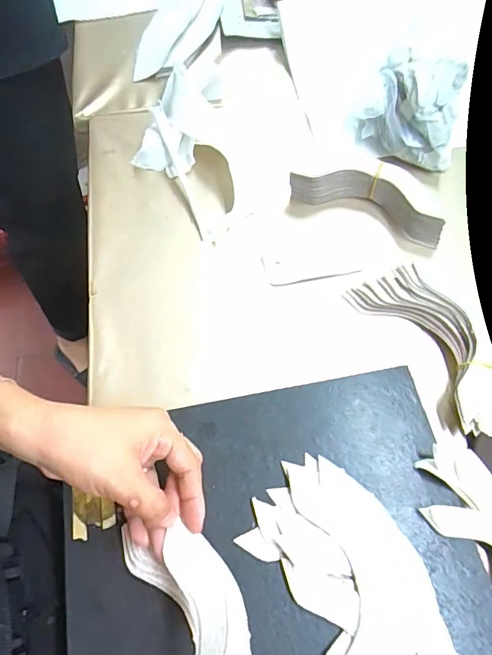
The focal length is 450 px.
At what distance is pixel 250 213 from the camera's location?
0.502 meters

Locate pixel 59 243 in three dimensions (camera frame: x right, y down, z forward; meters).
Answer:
(-0.353, -0.160, 0.850)

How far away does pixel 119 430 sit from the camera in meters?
0.285

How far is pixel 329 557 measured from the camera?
1.084 ft

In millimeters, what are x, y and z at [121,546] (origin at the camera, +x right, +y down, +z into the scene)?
(-93, 164, 337)

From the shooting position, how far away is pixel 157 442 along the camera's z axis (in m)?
0.295

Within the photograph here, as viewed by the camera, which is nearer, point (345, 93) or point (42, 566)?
point (42, 566)

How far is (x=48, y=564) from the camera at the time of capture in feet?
1.184

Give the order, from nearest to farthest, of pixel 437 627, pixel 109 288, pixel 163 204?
pixel 437 627
pixel 109 288
pixel 163 204

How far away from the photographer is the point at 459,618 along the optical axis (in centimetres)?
32.1

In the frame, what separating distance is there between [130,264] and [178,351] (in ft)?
0.379

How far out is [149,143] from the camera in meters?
0.519

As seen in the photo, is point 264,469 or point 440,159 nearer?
point 264,469

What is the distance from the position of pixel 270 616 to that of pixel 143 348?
24.6cm

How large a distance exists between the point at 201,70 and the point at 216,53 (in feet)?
0.154

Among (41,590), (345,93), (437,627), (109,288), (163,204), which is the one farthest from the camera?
(345,93)

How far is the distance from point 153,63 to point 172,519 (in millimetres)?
564

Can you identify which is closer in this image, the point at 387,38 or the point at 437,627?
the point at 437,627

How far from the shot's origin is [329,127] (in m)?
0.566

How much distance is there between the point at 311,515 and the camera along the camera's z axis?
1.127 ft

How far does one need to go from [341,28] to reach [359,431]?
521mm

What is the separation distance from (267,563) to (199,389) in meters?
0.155

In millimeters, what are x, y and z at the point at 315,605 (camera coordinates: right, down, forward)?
(49, 198, 320)
